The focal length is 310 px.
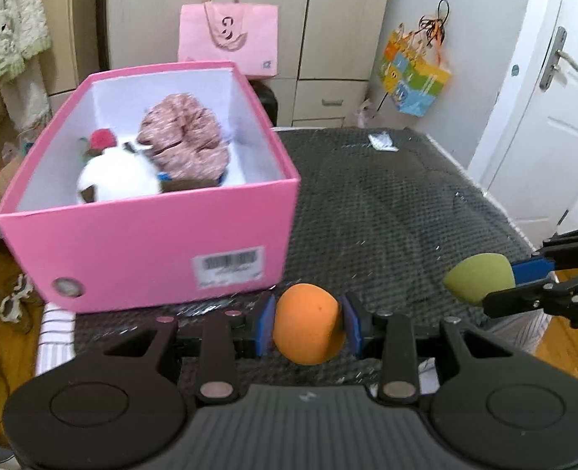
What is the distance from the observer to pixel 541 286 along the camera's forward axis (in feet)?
0.49

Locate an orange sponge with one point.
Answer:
(307, 328)

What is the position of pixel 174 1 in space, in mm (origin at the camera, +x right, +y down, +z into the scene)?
(-381, -743, 740)

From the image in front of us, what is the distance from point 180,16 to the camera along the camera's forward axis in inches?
29.24

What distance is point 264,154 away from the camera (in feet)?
0.82

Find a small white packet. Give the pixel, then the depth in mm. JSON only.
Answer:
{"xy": [382, 142], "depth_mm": 471}

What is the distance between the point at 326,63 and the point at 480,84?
631 millimetres

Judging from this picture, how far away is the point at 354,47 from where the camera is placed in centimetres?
109.1

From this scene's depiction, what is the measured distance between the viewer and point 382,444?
4.3 centimetres

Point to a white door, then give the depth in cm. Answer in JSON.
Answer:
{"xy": [552, 107], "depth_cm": 67.7}

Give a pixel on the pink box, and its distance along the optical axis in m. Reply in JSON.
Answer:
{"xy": [156, 236], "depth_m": 0.179}

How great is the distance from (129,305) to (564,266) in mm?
355

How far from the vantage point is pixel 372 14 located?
0.99 metres

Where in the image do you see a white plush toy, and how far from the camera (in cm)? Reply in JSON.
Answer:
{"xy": [116, 178], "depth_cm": 24.1}

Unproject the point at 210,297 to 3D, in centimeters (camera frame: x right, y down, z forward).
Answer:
(-6.4, 5.1, 24.4)

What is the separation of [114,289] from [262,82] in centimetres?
107.0

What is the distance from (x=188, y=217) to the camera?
177 mm

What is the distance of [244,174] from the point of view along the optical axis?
0.35 m

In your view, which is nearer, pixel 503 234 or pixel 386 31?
pixel 503 234

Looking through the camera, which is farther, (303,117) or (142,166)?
(303,117)

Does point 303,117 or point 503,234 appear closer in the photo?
point 503,234

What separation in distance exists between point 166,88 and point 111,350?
1.266 ft
